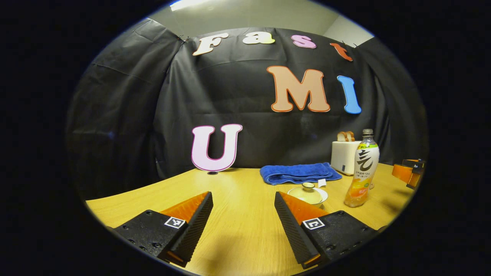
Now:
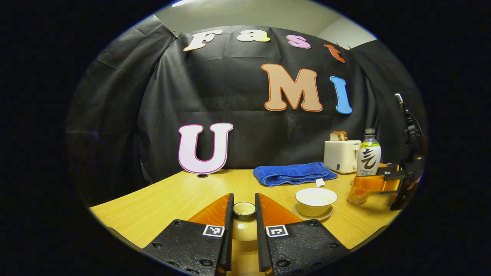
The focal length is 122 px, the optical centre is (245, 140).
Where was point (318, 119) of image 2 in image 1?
[325, 120]
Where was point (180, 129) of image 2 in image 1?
[193, 130]
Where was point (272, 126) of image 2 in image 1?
[279, 127]
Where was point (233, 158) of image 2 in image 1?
[242, 157]
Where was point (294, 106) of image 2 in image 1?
[301, 107]
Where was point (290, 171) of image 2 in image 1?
[294, 171]
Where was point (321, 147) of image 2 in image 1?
[329, 147]
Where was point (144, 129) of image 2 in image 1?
[159, 130]
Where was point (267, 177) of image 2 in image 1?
[270, 175]
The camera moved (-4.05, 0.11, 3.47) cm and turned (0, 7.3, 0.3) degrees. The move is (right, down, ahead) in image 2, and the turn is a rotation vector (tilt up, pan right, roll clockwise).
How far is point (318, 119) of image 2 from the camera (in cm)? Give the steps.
Same point in image 1: (325, 120)
Lens distortion: too large to triangulate
Estimated depth ≈ 65.3 cm
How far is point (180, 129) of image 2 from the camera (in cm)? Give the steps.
Same point in image 1: (193, 130)
Lens distortion: too large to triangulate
Estimated depth ≈ 67.7 cm
